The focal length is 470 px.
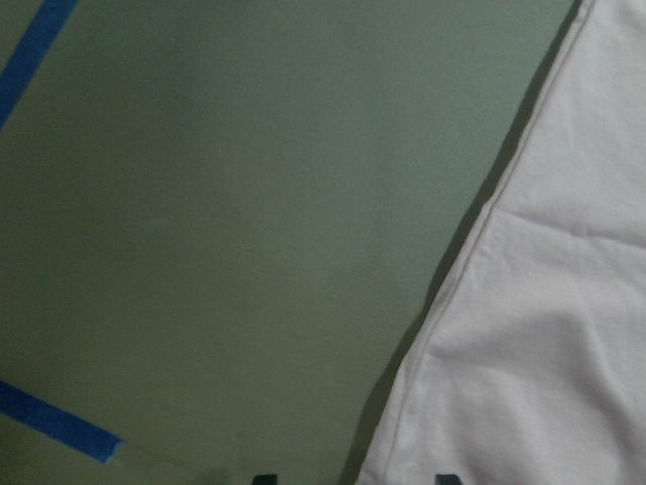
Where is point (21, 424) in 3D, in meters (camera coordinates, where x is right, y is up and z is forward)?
(-0.106, -0.063, 0.164)

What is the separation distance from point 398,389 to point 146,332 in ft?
0.311

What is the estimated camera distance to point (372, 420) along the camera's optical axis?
0.578ft

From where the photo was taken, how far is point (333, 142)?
0.580 ft

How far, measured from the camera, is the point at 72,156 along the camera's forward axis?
0.168 m

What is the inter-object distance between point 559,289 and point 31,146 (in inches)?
8.00

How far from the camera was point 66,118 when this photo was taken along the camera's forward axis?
168mm

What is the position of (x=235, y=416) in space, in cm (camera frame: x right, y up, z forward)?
(-3.2, -6.3, 17.2)

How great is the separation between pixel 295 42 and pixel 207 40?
32 mm

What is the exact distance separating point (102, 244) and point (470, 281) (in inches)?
5.40

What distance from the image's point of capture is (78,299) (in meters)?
0.167

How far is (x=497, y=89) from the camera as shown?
182mm

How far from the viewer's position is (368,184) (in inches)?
7.00

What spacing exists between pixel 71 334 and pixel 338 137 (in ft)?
0.394

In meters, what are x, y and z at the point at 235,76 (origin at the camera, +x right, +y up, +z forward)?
(-0.033, 0.063, 0.174)

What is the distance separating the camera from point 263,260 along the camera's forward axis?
0.570 ft

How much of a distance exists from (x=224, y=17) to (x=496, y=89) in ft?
0.350

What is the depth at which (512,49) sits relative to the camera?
0.599 feet
